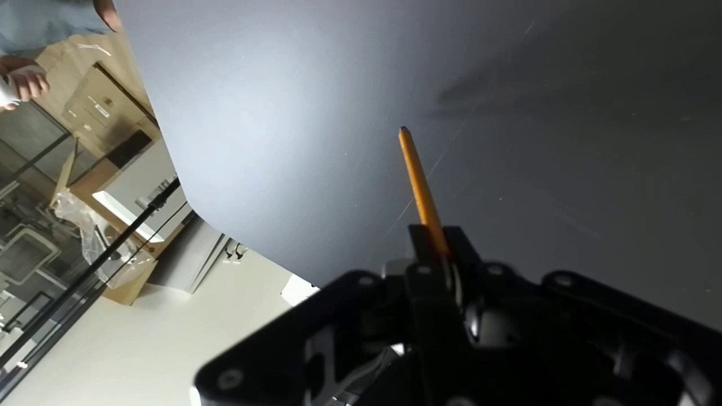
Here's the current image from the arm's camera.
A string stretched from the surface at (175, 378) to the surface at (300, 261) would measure 1905 millimetres.
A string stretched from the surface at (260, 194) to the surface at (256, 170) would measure 48 millimetres.
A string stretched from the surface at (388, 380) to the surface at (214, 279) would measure 2464 millimetres.
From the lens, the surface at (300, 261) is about 600 millimetres away.
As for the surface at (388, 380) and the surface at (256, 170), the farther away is the surface at (256, 170).
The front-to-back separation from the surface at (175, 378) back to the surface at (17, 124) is 1264 millimetres.
